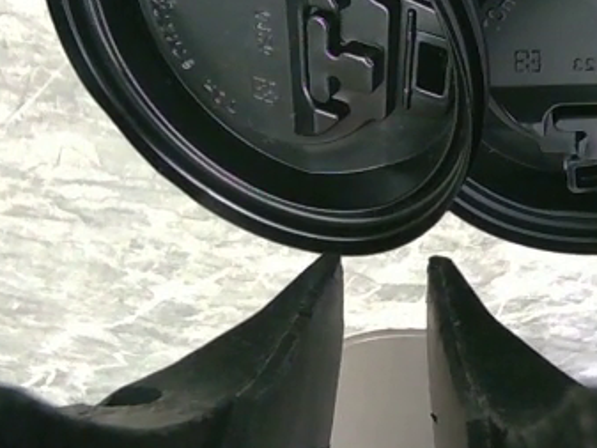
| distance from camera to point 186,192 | 6.7 in |
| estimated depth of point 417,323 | 10.6 in |
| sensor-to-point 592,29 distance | 5.5 in |
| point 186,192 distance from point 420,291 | 4.4 in |
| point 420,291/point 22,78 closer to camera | point 22,78 |
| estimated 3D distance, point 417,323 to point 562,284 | 2.4 in |
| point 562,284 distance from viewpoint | 9.1 in |
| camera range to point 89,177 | 9.0 in |
